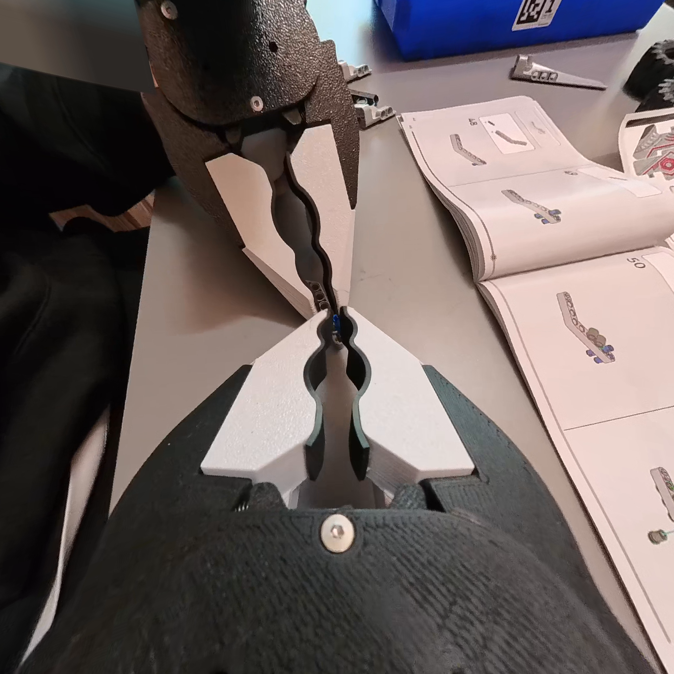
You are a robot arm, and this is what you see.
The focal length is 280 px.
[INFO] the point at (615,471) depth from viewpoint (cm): 13.8
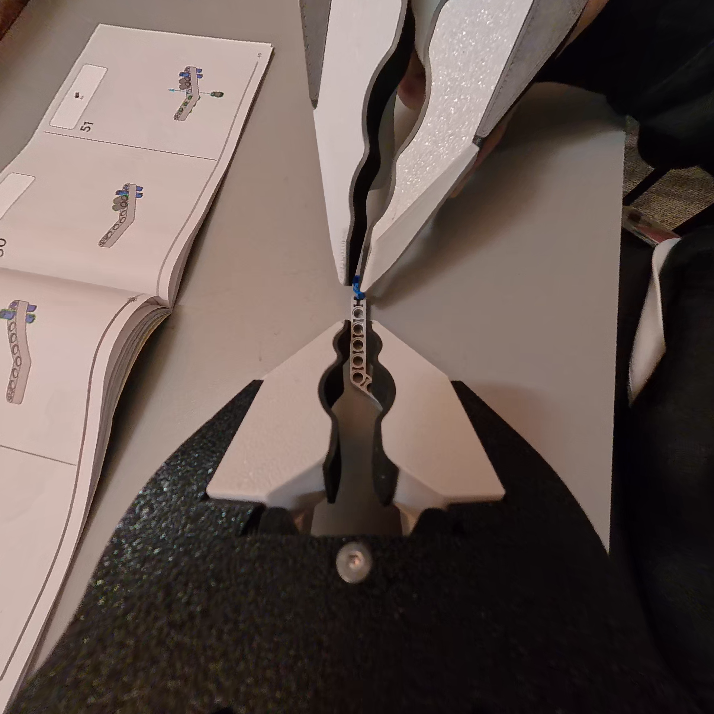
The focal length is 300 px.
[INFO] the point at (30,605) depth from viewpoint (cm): 12.4
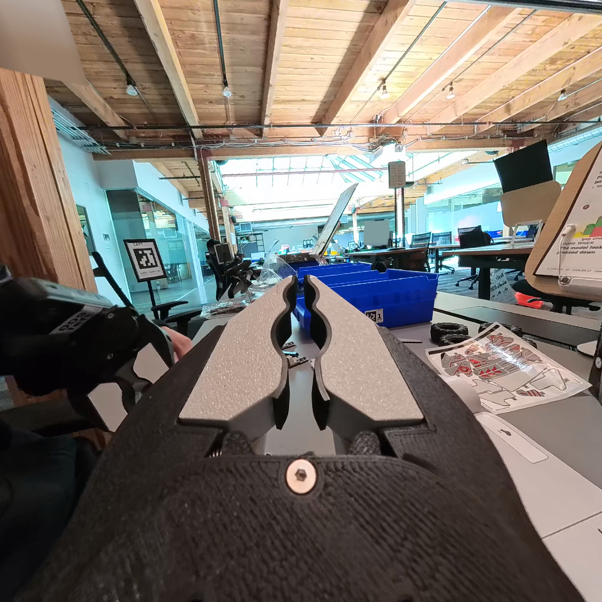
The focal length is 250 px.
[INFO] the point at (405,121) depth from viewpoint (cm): 489.3
